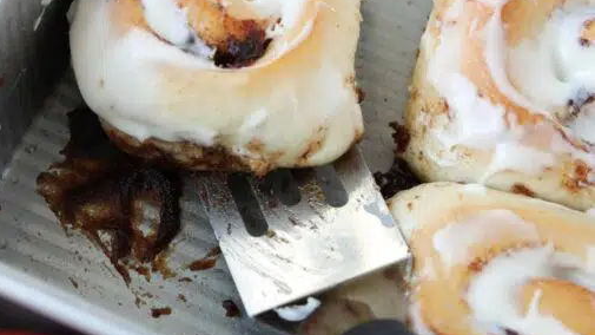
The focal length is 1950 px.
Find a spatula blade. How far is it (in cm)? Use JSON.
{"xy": [299, 231], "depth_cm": 62.8}
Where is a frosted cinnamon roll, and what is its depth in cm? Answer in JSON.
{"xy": [224, 31], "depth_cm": 63.1}
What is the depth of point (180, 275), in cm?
64.3
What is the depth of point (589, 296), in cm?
58.9
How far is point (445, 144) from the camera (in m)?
0.64
